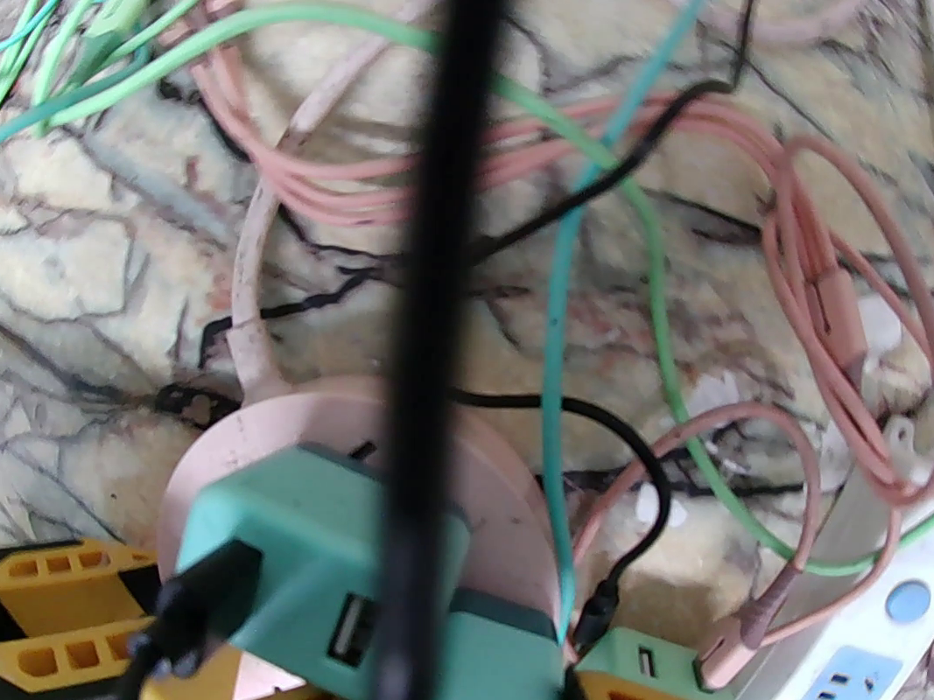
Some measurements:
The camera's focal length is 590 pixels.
If I'm the end effector, what's the offset to the teal plug located at (305,507) from my fingertips in cm? No need to be exact.
3 centimeters to the left / 3 centimeters up / 1 centimeter forward
How far is the pink round socket located at (508,563) in front of your fingers, counting only the direction they point in cm? No need to be exact.
3 centimeters
How far must the arm move sideways so the gripper is aligned with the white power strip located at (823,684) in cm? No need to be exact.
9 centimeters to the right
